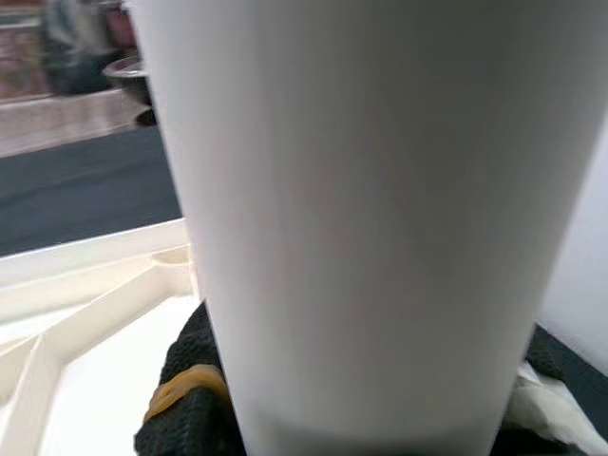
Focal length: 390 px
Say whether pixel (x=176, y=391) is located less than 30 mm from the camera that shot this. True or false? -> false
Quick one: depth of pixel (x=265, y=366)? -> Roughly 6.4 cm from the viewpoint.
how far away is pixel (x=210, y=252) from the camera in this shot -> Close to 6.1 cm.
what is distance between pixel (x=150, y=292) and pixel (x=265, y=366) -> roughly 28.7 cm
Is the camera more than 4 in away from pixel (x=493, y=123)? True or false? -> false
